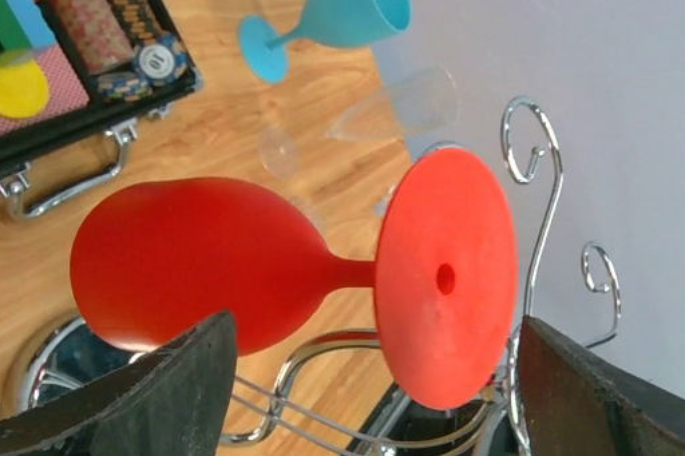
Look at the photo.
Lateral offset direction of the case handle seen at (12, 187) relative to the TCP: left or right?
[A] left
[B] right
[A]

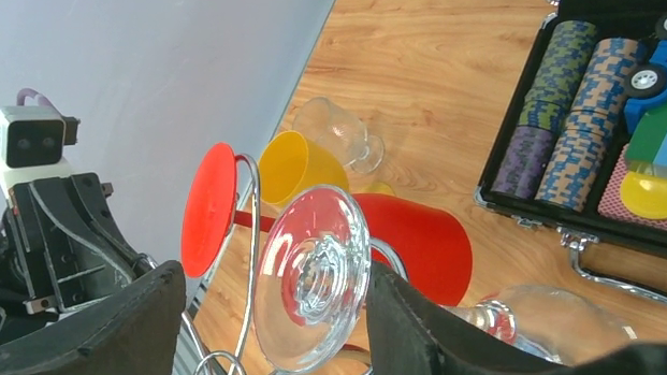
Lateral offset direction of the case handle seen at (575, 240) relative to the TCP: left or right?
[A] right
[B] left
[A]

